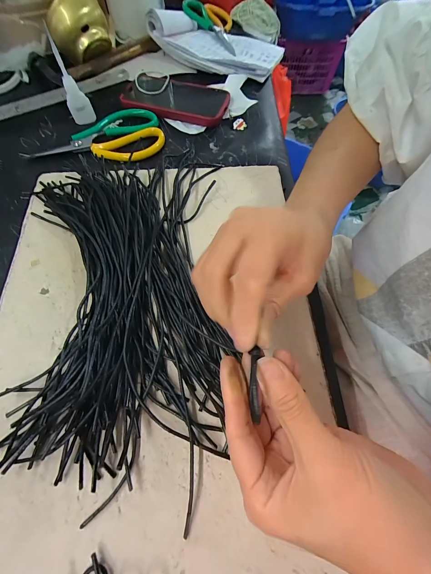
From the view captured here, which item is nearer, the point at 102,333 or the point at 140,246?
the point at 102,333

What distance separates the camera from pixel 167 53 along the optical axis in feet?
1.513

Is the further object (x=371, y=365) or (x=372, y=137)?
(x=371, y=365)

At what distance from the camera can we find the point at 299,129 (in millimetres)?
1683

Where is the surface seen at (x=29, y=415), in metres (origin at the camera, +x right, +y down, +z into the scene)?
(-0.136, 0.094, 0.185)

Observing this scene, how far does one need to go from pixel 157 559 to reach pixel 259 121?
509 mm

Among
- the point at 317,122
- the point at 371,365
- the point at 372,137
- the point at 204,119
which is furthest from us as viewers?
the point at 317,122

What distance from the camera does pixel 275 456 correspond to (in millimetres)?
145

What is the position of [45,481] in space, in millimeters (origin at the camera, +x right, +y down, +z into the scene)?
(-125, 144, 186)

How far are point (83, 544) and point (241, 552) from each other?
0.349 feet

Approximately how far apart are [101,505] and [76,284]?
0.594ft

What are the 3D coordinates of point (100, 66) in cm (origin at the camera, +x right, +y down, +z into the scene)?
(-20.2, -38.7, 44.2)

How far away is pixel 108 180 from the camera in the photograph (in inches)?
11.69

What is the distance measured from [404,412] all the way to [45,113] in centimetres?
65.0

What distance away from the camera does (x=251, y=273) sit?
0.426 feet

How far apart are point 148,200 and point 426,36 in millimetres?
275

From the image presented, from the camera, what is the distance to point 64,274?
25.7 cm

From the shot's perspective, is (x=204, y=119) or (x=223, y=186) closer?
(x=223, y=186)

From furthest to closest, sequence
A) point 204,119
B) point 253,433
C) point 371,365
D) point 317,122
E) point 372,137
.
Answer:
point 317,122
point 204,119
point 371,365
point 372,137
point 253,433

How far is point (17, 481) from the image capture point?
0.186 meters

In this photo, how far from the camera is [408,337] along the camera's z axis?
23.3 cm

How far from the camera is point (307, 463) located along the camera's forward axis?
115 millimetres

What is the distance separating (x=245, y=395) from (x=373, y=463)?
0.066m
